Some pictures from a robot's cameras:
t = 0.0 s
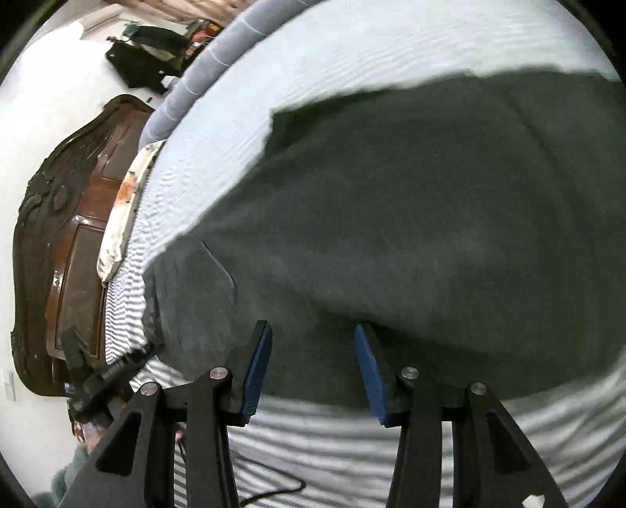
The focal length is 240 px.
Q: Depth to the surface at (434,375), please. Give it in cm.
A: 10.0
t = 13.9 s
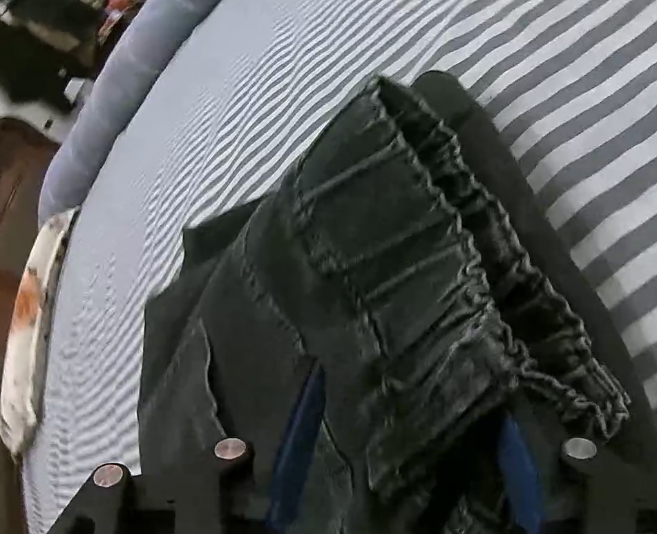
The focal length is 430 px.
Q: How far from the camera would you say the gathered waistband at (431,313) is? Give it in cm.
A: 10.5
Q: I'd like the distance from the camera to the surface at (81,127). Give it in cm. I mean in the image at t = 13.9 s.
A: 102.4
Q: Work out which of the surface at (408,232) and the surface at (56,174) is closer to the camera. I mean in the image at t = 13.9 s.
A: surface at (408,232)
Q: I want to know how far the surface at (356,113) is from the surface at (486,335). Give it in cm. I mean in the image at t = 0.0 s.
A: 19.1
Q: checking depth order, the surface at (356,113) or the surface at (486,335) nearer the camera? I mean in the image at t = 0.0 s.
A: surface at (486,335)
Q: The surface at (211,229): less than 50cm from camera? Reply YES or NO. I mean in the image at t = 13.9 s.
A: YES
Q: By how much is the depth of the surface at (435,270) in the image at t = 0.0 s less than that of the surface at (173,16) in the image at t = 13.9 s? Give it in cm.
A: 71.8
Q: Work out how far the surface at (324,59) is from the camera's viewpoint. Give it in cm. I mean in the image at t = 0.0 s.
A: 25.3
